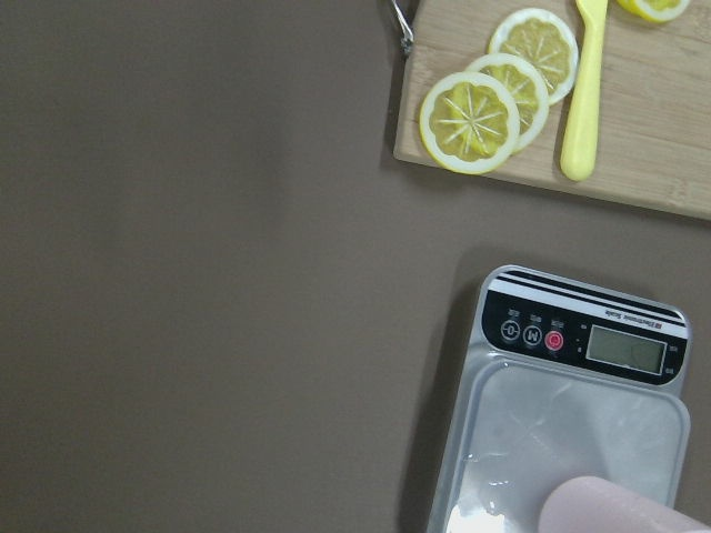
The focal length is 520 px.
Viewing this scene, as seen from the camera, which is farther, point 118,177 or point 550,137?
point 550,137

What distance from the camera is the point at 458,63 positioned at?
303 millimetres

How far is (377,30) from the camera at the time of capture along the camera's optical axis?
31.3 cm

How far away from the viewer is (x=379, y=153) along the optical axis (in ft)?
1.034

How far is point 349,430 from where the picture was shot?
1.039 feet

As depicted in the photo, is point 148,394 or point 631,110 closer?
point 148,394

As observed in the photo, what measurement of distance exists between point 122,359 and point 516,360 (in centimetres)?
22.4

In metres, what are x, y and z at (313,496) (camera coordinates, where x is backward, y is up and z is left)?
(-0.314, -0.138, 0.026)

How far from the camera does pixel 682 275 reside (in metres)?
0.353

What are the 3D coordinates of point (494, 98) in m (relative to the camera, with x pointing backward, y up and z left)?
(-0.298, 0.099, -0.080)

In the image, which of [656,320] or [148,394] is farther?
[656,320]

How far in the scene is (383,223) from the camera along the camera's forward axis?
31.7cm

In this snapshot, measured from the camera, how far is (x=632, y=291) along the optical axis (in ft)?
1.137

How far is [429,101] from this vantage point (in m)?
0.294

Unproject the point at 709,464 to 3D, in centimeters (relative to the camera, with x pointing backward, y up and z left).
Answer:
(-36.2, -13.8, -24.9)

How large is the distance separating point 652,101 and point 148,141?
1.015ft

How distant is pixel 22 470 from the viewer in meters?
0.287

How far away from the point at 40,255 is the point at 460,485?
0.874 feet

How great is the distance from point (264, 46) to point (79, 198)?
0.137 metres

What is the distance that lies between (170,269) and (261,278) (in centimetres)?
5.2

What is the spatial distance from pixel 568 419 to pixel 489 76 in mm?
203
